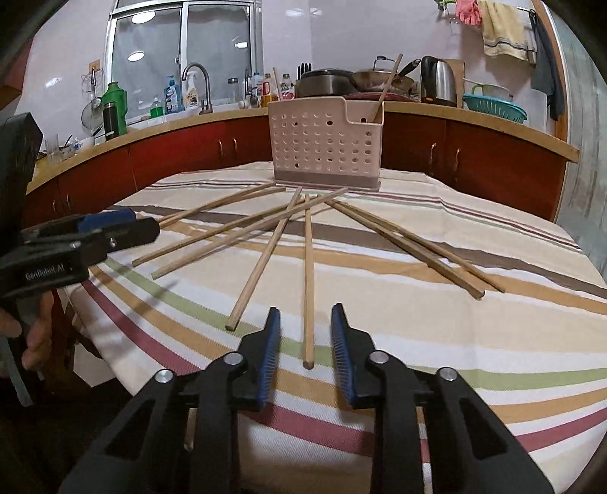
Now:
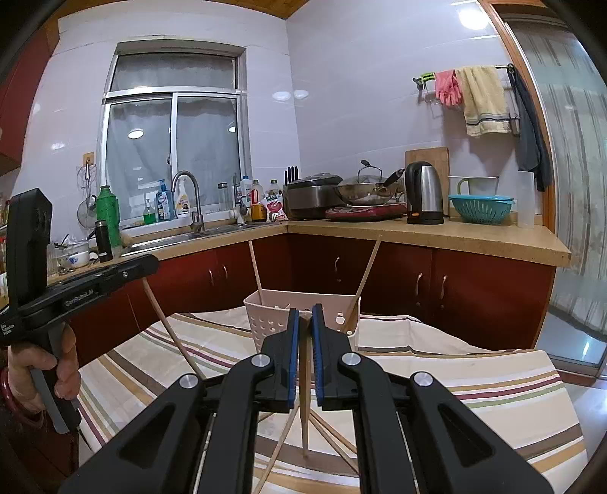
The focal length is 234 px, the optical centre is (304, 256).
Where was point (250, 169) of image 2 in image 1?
[262, 69]
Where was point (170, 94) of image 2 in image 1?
[180, 3]
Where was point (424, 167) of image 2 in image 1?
[439, 62]
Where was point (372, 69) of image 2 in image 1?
out of view
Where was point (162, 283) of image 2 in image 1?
[169, 155]
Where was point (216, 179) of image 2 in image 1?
[226, 77]
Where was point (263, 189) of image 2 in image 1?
[275, 82]
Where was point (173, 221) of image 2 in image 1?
[180, 112]
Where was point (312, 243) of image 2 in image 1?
hidden
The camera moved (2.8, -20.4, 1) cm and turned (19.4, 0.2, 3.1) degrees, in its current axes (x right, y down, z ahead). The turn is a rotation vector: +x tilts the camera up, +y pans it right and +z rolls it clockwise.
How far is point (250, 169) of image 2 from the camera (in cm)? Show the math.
Same point in image 1: (262, 69)
Lens distortion: too large to triangulate
Depth by eye ~ 159.1 cm
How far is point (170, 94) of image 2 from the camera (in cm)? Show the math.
Same point in image 1: (180, 3)
Lens distortion: too large to triangulate
Depth by eye ~ 117.2 cm
